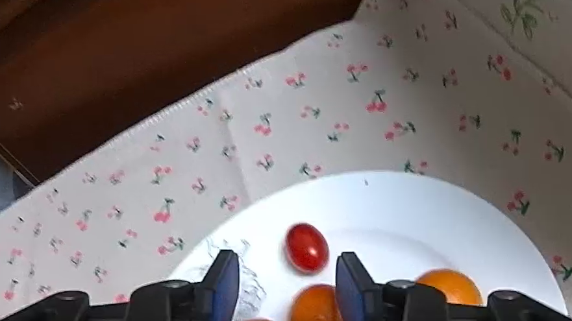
required jaw opening for the red cherry tomato seen at column 306, row 246: 2.1 centimetres
measured distance the white plate seen at column 406, row 223 to the red cherry tomato seen at column 306, row 246: 4.8 centimetres
